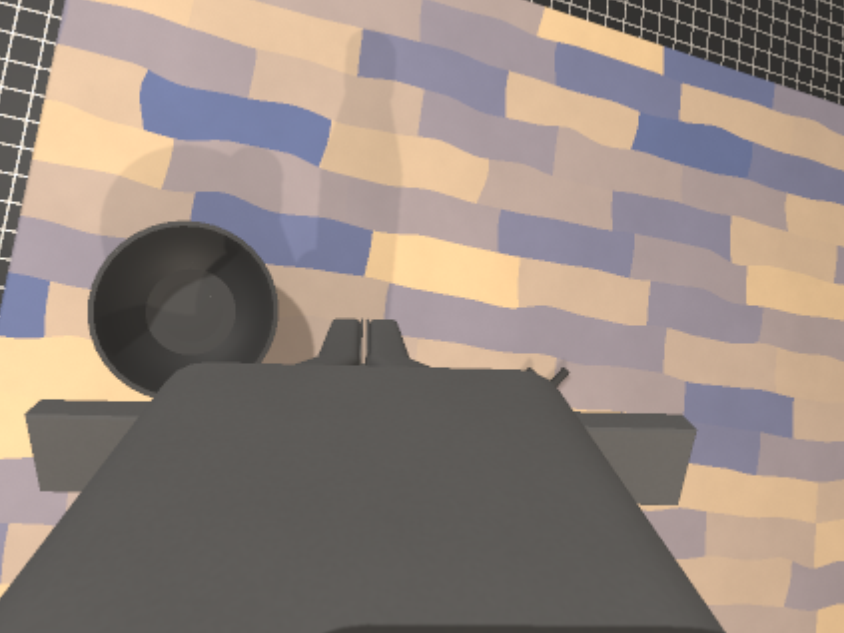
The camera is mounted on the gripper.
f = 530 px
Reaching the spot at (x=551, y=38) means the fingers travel 15 centimetres to the right, 12 centimetres up and 33 centimetres forward.
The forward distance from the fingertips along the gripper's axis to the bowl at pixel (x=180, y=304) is 18 centimetres.
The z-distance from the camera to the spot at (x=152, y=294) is 33 centimetres.
